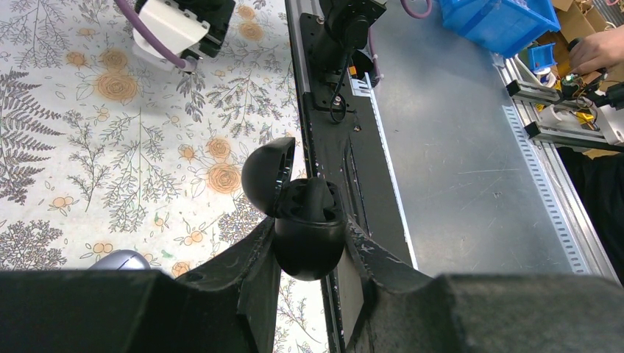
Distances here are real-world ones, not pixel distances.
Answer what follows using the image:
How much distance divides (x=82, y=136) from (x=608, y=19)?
3811 mm

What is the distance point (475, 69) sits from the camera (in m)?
0.698

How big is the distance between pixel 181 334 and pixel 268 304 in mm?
53

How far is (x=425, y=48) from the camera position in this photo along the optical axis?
656 millimetres

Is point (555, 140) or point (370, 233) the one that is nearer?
point (370, 233)

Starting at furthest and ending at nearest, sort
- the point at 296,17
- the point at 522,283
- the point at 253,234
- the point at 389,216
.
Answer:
the point at 296,17, the point at 389,216, the point at 253,234, the point at 522,283

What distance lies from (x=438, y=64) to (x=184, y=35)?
52.0 centimetres

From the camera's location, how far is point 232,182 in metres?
0.386

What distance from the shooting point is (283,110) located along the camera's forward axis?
0.459 meters

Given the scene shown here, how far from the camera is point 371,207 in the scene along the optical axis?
0.442 meters

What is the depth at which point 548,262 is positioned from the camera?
534mm

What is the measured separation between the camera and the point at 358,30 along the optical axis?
416 mm

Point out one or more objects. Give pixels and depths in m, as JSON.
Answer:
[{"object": "black rounded charging case", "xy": [309, 249], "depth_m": 0.096}]

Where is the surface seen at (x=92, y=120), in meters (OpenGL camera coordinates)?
(-0.250, 0.067, -0.354)

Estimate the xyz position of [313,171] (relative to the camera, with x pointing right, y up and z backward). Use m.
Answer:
(0.000, 0.011, -0.438)

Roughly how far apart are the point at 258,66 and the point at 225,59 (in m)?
0.049

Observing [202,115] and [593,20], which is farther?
[593,20]

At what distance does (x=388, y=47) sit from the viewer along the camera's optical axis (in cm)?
61.0
